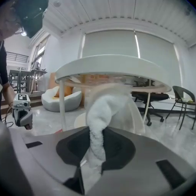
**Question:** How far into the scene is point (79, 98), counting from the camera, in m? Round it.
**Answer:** Roughly 1.1 m from the viewpoint.

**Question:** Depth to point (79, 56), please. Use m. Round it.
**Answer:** Point (79, 56) sits about 1.5 m away.

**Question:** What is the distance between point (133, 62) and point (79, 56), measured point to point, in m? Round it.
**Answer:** ~2.0 m

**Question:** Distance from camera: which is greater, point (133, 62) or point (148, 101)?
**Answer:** Farther: point (148, 101)

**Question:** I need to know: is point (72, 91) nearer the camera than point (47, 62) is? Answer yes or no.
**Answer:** yes

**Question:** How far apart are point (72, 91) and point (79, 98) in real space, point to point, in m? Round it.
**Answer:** Close to 0.3 m.

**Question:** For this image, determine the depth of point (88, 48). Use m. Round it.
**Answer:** It's about 1.6 m away.

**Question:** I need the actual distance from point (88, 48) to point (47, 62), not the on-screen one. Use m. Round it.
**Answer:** Around 1.9 m, point to point.

